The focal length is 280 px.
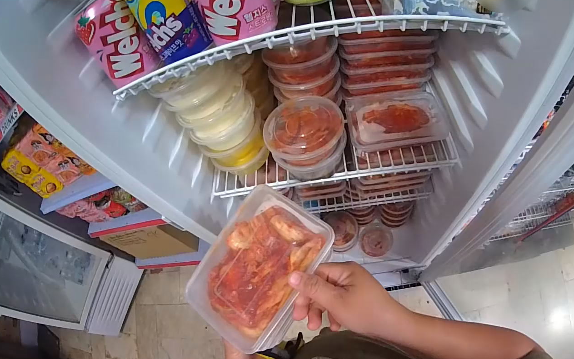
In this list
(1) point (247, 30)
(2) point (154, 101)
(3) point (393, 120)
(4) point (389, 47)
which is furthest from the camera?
(3) point (393, 120)

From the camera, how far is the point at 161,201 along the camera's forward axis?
16.11 inches

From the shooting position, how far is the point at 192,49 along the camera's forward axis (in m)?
0.249

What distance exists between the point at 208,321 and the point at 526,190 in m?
0.397

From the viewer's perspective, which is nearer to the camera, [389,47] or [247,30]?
[247,30]

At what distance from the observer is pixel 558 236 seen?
3.338 feet

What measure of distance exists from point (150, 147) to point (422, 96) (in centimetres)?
46.3

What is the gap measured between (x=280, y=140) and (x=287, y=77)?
10.6cm

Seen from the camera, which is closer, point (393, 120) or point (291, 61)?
point (291, 61)

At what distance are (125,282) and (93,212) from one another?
652 mm

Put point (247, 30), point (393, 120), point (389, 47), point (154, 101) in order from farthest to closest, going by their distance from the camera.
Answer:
point (393, 120), point (389, 47), point (154, 101), point (247, 30)

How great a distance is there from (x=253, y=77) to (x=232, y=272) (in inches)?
13.63

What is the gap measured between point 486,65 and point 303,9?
0.290 meters

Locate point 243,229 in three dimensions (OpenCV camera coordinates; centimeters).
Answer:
(-5.3, 5.9, 33.1)

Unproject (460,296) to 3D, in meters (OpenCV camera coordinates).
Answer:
(0.846, 0.567, 1.094)

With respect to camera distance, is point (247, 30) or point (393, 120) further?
point (393, 120)

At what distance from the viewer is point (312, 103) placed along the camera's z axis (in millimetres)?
423

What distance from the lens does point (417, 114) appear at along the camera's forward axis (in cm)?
45.2

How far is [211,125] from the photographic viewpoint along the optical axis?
1.338 ft

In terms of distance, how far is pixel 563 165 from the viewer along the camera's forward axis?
174 mm

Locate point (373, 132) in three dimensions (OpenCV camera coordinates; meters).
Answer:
(0.145, -0.082, 0.458)

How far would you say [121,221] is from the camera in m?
1.106

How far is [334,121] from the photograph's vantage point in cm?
39.5
